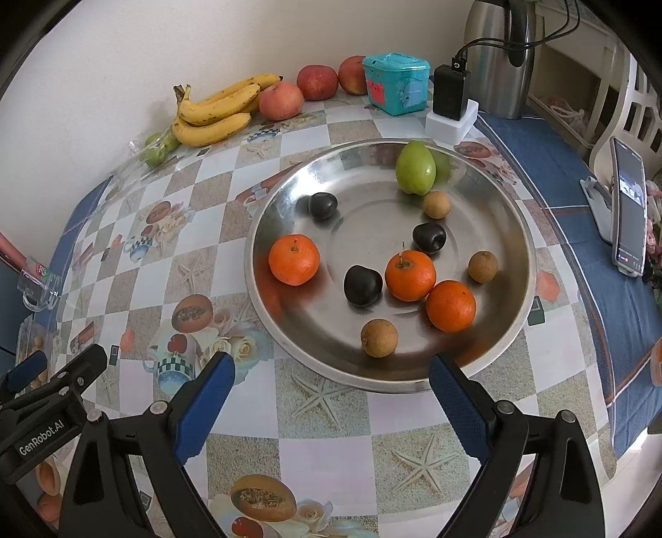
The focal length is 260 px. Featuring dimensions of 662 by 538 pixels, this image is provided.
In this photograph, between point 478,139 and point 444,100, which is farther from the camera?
point 478,139

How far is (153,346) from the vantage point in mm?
207

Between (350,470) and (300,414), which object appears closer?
(350,470)

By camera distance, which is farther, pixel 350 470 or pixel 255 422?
pixel 255 422

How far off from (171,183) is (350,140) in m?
0.286

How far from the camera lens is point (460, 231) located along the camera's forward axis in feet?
0.665

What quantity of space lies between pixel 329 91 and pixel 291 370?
0.427 metres

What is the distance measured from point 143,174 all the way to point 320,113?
15.13 inches

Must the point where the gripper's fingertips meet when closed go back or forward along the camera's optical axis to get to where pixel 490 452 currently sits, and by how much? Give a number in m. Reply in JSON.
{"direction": "back", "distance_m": 0.080}

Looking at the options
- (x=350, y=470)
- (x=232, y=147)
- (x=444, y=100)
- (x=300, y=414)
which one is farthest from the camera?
(x=232, y=147)

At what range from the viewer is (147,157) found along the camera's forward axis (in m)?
0.357

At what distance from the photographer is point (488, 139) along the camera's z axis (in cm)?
25.6

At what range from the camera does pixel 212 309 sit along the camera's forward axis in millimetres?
215

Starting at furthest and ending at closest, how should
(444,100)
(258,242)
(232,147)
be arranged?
(232,147)
(444,100)
(258,242)

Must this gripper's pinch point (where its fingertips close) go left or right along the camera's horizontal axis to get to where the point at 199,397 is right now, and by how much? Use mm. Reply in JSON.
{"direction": "left", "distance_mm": 47}

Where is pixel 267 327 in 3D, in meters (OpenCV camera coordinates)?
(-0.041, 0.028, 0.163)

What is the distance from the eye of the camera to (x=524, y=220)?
0.160 metres

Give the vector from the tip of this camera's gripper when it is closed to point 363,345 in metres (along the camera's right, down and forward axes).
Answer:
(0.021, 0.004, 0.035)

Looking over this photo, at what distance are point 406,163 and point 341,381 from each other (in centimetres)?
18.8

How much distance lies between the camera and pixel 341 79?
1.089ft

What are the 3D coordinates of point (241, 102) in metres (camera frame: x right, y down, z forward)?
(-0.143, -0.295, 0.317)

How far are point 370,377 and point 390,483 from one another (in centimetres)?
8.4

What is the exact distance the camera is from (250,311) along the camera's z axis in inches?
8.13

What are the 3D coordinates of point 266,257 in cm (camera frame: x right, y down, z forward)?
(-5.1, -2.2, 20.2)

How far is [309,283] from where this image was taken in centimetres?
20.6

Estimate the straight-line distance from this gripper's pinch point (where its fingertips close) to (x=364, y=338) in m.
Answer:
0.039

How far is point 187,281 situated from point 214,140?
269 millimetres
